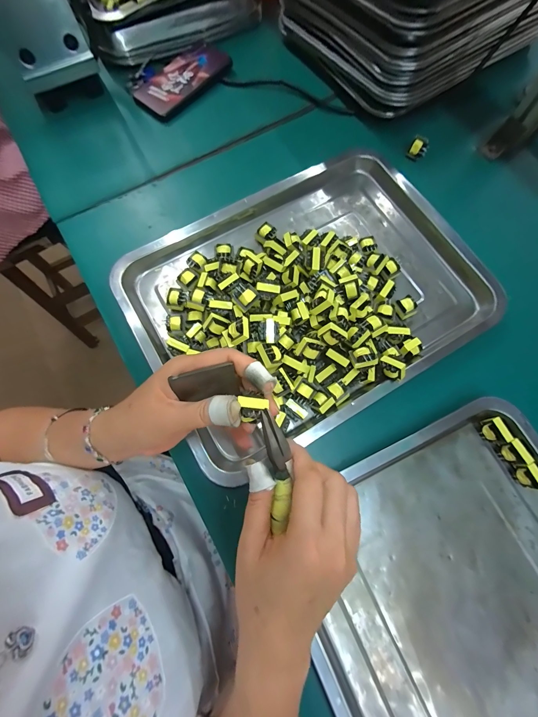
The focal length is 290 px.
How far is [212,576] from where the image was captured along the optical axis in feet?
1.108

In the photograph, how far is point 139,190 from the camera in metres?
0.411

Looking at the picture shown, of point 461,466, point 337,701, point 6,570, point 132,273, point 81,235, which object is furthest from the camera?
point 81,235

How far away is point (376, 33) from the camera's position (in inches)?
14.50

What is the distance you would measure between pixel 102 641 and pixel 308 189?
0.486 meters

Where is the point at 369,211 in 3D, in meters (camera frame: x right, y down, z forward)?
(0.134, -0.198, 0.394)

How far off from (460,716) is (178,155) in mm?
682

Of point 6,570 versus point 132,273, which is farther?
point 132,273

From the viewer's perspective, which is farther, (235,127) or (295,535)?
(235,127)

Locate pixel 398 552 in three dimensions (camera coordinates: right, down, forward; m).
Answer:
(0.124, 0.185, 0.281)

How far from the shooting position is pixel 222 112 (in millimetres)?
450

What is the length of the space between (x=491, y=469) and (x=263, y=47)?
715 mm

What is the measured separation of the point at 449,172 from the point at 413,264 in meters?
0.202

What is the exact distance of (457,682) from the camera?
0.824ft

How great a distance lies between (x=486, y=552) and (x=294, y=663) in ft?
0.714

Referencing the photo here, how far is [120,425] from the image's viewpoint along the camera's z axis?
22.7cm

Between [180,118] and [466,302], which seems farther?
[180,118]

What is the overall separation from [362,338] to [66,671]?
32.2cm

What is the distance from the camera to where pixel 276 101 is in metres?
0.448

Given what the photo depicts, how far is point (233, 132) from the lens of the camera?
17.29 inches

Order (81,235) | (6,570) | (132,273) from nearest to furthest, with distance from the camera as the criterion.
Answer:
1. (6,570)
2. (132,273)
3. (81,235)

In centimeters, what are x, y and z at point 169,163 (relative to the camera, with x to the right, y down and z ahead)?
(-14.3, -27.9, 42.0)

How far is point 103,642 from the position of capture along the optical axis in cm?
19.0
